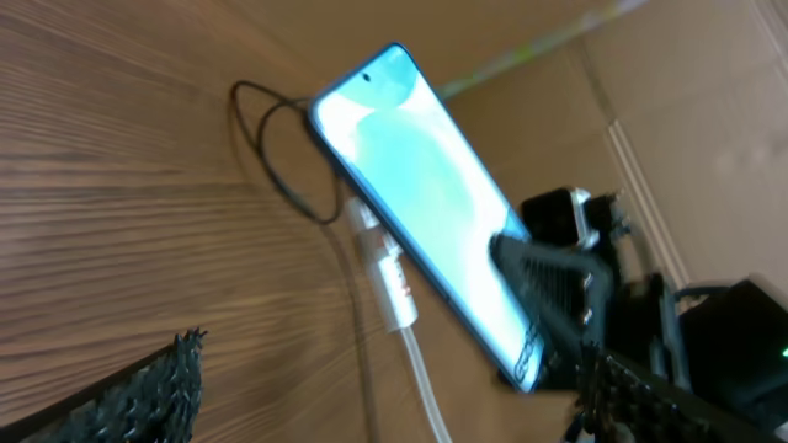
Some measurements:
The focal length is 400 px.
### What is the distance that the fingertips are from the phone @ x=400, y=153? No need to be exact. Tell me briefly.
The fingertips are 4 inches from the phone @ x=400, y=153.

